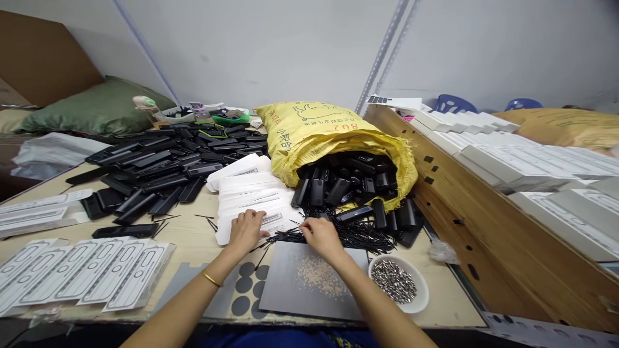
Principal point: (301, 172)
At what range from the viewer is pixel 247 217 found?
37.6 centimetres

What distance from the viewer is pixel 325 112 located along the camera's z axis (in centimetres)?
63.8

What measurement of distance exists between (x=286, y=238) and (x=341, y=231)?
0.155 meters

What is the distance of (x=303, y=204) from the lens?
489mm

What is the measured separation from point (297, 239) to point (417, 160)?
20.02 inches

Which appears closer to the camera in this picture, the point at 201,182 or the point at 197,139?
the point at 201,182

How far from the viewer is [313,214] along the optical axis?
1.515ft

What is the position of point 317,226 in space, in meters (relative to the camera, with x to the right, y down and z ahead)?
(0.033, 0.153, 0.322)

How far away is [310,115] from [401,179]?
0.465 m

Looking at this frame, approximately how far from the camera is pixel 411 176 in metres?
0.470

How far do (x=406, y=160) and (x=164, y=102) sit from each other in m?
1.641

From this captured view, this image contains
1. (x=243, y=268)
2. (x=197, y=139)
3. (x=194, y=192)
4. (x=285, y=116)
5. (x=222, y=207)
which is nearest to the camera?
(x=243, y=268)

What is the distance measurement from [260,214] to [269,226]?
0.071 meters

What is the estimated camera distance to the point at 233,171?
0.533 m

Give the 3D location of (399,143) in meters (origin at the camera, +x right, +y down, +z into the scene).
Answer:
(0.283, -0.112, 0.443)

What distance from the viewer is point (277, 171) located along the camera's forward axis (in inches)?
20.20

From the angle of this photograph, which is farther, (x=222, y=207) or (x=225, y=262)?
(x=222, y=207)

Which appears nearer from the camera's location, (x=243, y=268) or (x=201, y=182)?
(x=243, y=268)

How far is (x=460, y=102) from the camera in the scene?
1156 millimetres

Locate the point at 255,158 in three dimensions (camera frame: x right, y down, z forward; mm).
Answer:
(-177, -69, 573)

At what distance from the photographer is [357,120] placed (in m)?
0.614

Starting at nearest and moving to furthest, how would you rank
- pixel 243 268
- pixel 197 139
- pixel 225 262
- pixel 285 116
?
pixel 225 262
pixel 243 268
pixel 285 116
pixel 197 139

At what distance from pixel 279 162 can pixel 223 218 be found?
0.273 metres
